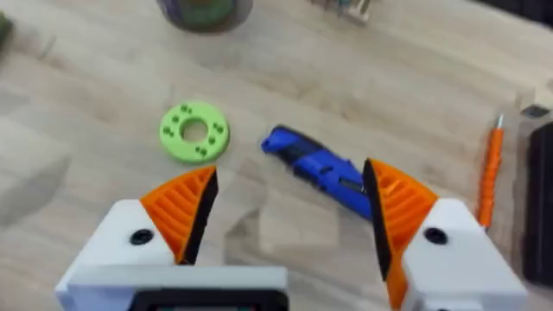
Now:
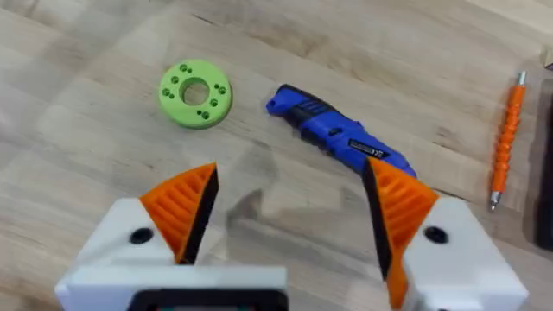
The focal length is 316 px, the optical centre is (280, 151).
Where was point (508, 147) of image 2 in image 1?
[492, 184]
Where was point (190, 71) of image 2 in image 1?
[190, 111]
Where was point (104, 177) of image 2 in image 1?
[102, 212]
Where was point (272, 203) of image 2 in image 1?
[267, 238]
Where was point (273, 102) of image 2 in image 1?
[268, 141]
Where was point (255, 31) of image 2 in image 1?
[252, 76]
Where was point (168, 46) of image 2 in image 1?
[171, 88]
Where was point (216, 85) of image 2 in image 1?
[214, 124]
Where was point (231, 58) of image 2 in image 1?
[229, 100]
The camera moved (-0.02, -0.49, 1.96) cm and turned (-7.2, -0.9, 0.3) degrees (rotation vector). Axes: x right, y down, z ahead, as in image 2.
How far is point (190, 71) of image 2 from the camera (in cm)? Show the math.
Same point in image 1: (190, 111)
Lens distortion: small
Without the rotation = (190, 111) rotated by (7.2, 0.9, -0.3) degrees = (193, 71)
Shift in x = 193 − 190 = 3 px, too small to triangulate
Depth by eye ≈ 40.6 cm
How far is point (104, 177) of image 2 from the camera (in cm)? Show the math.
Same point in image 1: (102, 212)
Lens distortion: small
Without the rotation = (102, 212) rotated by (7.2, 0.9, -0.3) degrees = (111, 172)
Shift in x = 111 − 104 = 7 px, too small to triangulate
Depth by eye ≈ 39.2 cm
